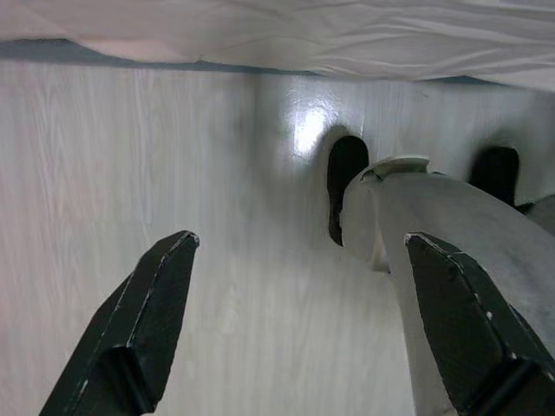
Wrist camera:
What's the distance from my viewpoint to the surface at x=267, y=74?
Options: 59.3 cm | 27.4 cm
59.3 cm
What's the distance from my viewpoint to the surface at x=106, y=177?
Options: 113.6 cm | 37.8 cm | 65.6 cm
65.6 cm
What's the distance from my viewpoint to the surface at x=156, y=132?
Options: 98.1 cm | 39.9 cm | 62.6 cm
62.6 cm
